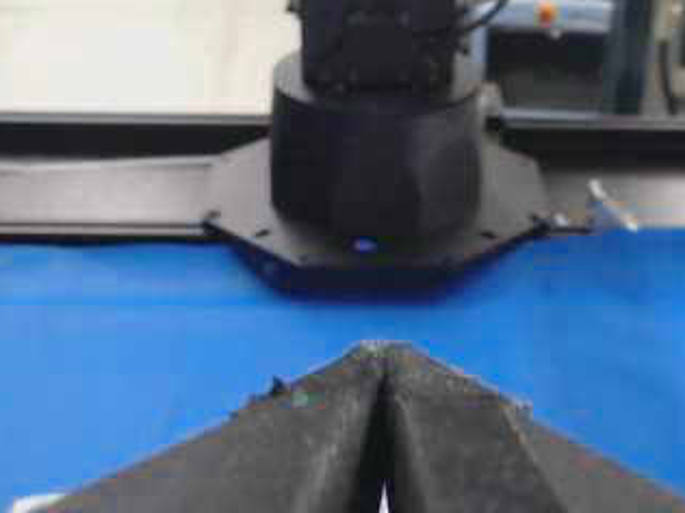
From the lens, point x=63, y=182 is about 918 mm away.
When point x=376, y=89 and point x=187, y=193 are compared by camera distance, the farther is point x=187, y=193.
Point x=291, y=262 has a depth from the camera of 772 mm.
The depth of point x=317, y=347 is 730 mm.
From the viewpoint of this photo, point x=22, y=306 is 770 mm away.
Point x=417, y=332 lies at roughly 741 mm from the camera.
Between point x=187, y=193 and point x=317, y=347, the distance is 211 mm.
